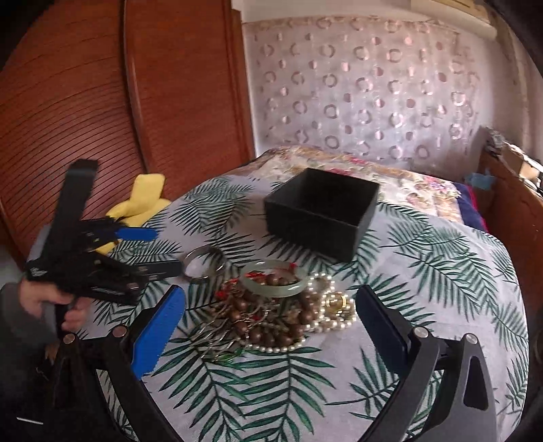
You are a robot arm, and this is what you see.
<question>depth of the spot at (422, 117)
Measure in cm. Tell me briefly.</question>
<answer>Along the camera's viewing axis, the spot at (422, 117) is 133.4 cm out.</answer>
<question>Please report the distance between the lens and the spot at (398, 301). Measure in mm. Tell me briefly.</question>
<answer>From where the picture was taken, the spot at (398, 301) is about 189 mm away.</answer>
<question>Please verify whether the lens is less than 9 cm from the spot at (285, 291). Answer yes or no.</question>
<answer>no</answer>
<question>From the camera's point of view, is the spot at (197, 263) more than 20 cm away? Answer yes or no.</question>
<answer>yes</answer>
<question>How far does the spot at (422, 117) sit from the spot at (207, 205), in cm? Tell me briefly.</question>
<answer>Going straight from the spot at (207, 205) to the spot at (422, 117) covers 204.0 cm.</answer>
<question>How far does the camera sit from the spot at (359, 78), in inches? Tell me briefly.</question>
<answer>In camera coordinates, the spot at (359, 78) has a depth of 56.2 in.</answer>
